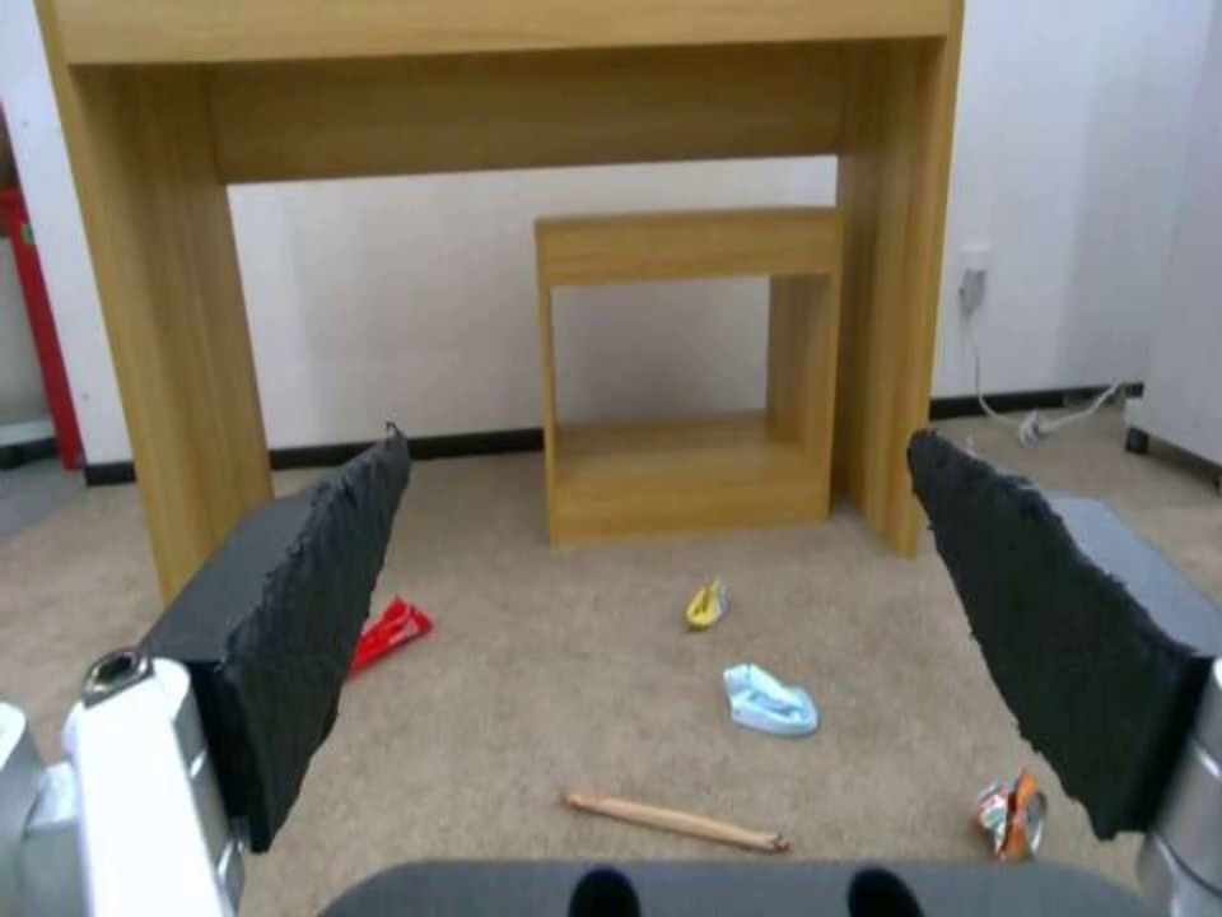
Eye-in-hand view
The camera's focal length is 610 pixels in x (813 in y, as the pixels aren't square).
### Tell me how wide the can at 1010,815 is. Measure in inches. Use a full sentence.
The real width of the can at 1010,815 is roughly 2.9 in.

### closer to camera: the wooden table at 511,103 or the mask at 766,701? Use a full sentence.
Of the wooden table at 511,103 and the mask at 766,701, nearest the camera position is the mask.

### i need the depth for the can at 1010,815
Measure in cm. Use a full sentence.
The range from the camera to the can at 1010,815 is 62.3 cm.

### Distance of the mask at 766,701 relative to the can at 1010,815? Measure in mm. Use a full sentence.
Going straight from the can at 1010,815 to the mask at 766,701 covers 276 mm.

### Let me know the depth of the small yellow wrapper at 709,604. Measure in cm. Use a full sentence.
The small yellow wrapper at 709,604 sits 100.2 cm from the camera.

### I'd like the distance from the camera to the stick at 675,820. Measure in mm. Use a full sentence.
The distance from the camera to the stick at 675,820 is 680 mm.

